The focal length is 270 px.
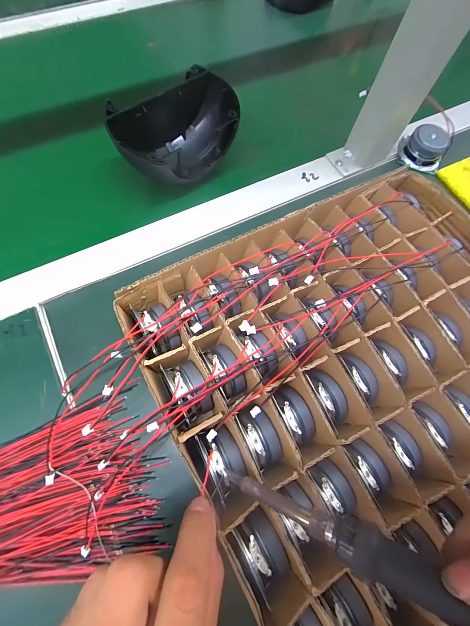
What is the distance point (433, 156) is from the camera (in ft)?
1.065

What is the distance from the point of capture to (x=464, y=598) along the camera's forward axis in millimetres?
100

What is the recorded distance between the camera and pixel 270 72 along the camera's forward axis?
47.7cm

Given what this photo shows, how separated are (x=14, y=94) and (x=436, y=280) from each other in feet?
2.251

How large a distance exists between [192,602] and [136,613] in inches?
0.84

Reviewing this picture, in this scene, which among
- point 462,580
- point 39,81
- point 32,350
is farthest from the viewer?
point 39,81

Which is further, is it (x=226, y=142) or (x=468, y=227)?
(x=226, y=142)

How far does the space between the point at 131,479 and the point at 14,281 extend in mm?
217

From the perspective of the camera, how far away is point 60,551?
19.4 cm

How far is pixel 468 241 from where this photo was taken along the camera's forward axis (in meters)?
0.251

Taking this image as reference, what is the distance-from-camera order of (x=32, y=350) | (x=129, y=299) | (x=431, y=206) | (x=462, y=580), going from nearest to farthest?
(x=462, y=580) → (x=129, y=299) → (x=32, y=350) → (x=431, y=206)

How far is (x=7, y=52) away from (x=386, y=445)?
71.6 centimetres

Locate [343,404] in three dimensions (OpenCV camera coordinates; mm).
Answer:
(80, 68, 198)

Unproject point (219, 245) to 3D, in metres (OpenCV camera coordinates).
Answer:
(-0.013, -0.056, 0.221)

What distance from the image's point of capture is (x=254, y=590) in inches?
6.06

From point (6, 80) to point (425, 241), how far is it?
2.177 ft

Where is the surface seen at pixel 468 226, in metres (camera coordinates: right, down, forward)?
(0.216, -0.080, 0.246)

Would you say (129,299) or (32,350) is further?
(32,350)

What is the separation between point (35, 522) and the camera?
192 mm

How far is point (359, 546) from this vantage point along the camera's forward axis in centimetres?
12.1

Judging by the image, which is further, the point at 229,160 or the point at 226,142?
the point at 229,160

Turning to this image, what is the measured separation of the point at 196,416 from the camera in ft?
0.657

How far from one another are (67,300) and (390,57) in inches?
15.28
